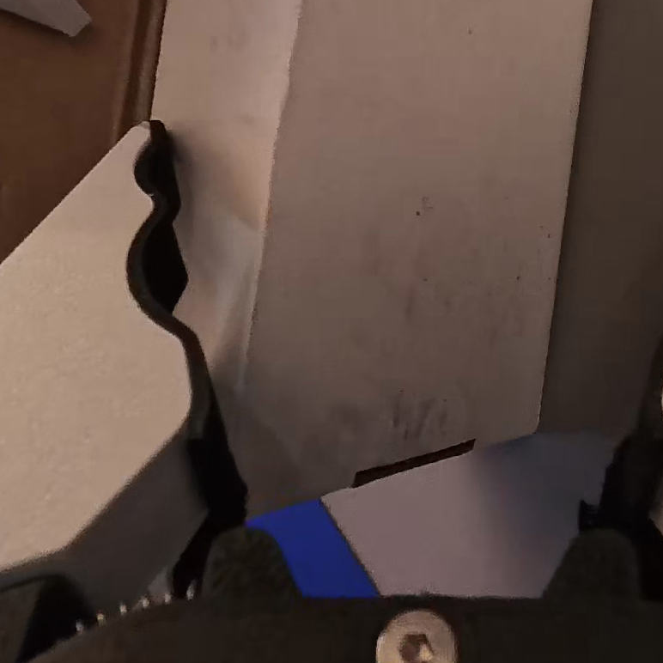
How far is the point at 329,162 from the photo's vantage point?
0.416 ft

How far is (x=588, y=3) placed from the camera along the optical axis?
0.167 metres

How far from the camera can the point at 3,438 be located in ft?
0.264

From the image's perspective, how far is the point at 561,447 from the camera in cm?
19.2

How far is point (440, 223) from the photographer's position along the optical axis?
14.9 cm
